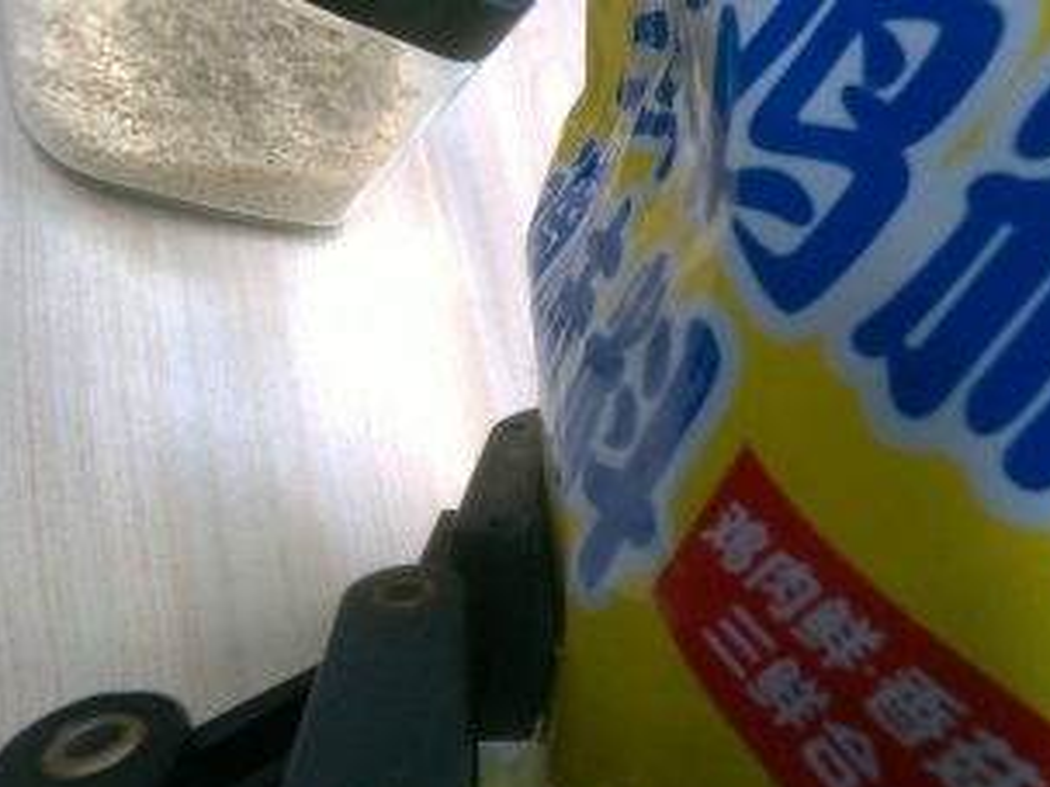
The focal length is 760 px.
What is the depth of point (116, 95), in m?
0.141
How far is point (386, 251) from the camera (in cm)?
20.0
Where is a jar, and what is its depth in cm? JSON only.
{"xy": [223, 105], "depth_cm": 14.4}
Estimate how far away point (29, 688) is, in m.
0.121
